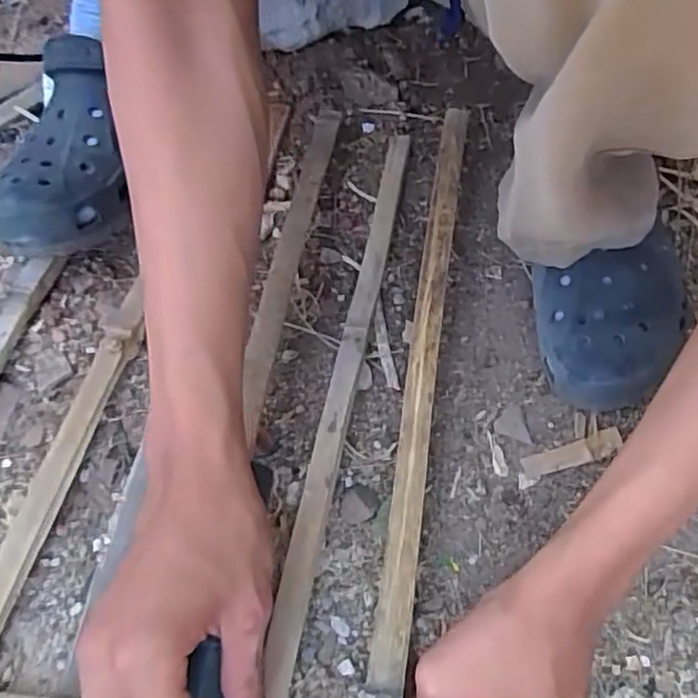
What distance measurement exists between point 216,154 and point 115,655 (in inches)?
9.82

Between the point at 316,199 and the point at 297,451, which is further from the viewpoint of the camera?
the point at 316,199

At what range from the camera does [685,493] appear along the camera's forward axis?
0.931 ft

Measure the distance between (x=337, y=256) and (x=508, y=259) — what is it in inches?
5.56

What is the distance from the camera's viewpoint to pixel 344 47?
64.0 centimetres

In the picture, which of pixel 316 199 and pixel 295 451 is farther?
pixel 316 199

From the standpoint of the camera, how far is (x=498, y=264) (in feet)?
1.704

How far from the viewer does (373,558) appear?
0.399 metres

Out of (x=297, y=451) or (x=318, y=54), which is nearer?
(x=297, y=451)

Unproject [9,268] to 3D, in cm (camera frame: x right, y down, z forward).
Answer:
(-25.2, -6.0, 54.7)

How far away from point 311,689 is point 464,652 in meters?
0.113

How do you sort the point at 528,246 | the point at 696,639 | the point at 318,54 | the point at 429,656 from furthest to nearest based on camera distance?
the point at 318,54 → the point at 528,246 → the point at 696,639 → the point at 429,656

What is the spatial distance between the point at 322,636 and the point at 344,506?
78 mm

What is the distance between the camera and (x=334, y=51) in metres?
0.648

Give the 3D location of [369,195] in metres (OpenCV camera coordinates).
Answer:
(0.025, -0.131, 0.566)

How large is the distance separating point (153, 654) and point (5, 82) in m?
0.605

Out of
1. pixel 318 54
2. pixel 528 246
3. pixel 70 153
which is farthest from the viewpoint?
pixel 318 54

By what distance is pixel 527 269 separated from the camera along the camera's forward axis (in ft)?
1.675

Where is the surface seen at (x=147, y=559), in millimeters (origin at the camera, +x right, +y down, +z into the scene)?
(-90, 100, 317)

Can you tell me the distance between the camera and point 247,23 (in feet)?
1.263

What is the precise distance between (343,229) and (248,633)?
33.8cm

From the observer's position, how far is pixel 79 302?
1.762 feet

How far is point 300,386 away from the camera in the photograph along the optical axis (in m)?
0.482
